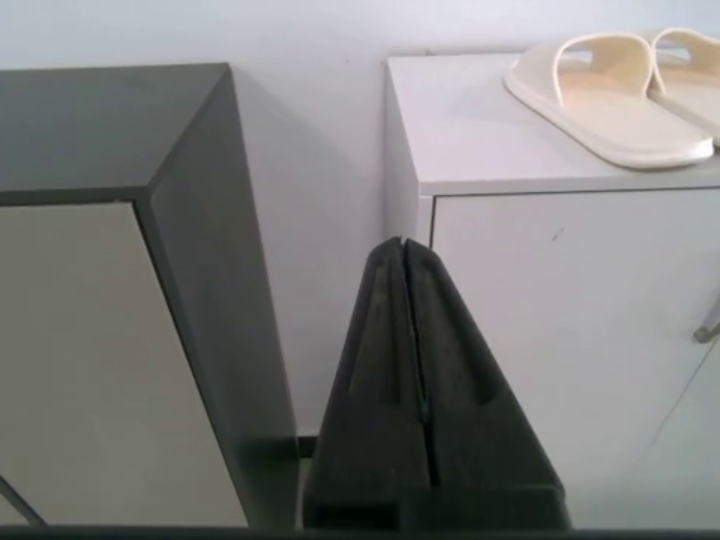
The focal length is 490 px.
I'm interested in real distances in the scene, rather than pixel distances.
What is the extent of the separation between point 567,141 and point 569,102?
36mm

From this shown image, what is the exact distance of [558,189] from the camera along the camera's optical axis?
0.337 m

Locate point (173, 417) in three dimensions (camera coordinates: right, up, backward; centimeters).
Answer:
(-17.7, -14.0, -46.0)

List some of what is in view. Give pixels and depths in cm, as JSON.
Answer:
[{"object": "cabinet", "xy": [590, 300], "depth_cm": 39.3}]

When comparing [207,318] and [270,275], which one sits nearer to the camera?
[207,318]

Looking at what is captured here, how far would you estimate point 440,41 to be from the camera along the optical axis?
531mm

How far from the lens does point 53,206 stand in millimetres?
334

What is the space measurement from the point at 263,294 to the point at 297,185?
0.523ft

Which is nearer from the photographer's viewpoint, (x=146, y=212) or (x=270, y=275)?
(x=146, y=212)

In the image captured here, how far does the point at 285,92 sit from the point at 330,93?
2.03 inches

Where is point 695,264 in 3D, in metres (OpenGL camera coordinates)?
(0.262, 0.004, -0.377)

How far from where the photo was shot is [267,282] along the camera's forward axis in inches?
27.87

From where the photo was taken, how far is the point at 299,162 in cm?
61.2

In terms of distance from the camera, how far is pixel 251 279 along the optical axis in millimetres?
623

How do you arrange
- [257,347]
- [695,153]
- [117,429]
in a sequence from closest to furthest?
[695,153] < [117,429] < [257,347]

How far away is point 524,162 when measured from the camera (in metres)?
0.344

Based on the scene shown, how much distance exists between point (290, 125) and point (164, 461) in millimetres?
396

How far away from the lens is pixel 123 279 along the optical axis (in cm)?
36.9
